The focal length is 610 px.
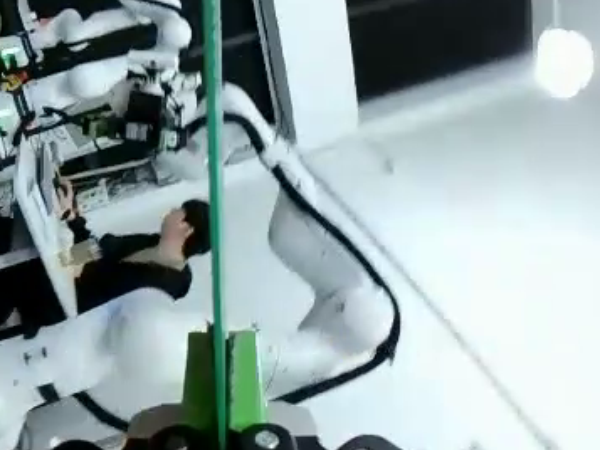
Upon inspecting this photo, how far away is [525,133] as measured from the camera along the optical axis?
16.561ft

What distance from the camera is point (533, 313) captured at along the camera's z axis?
11.569 feet

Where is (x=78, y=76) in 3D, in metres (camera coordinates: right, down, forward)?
(-0.678, -0.459, 1.750)

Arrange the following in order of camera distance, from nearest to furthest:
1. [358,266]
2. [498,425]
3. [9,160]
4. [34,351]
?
[34,351], [358,266], [9,160], [498,425]

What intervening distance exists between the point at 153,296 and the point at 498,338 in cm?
295.3

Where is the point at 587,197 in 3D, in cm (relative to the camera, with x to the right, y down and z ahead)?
(218.7, -19.0, 427.3)

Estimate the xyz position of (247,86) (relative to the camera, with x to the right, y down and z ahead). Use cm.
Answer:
(-44.1, -120.6, 519.1)

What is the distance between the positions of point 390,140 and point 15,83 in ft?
12.76

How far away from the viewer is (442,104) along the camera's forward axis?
5598 mm

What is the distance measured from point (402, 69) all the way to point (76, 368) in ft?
17.06

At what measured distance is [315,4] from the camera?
4.75m

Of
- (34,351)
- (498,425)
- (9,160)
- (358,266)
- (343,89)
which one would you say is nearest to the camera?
(34,351)

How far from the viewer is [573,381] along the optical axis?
3.10 meters

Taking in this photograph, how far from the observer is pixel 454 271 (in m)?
3.92

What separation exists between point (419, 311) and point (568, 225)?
135.4 cm

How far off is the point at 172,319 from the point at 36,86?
1.21m

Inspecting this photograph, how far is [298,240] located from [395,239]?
331.4 cm

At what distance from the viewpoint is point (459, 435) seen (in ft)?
9.74

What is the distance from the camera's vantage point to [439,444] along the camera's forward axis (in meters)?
2.95

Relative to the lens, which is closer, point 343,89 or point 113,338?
point 113,338

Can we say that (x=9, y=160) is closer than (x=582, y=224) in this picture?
Yes

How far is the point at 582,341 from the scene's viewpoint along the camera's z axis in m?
3.31

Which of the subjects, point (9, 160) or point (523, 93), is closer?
point (9, 160)
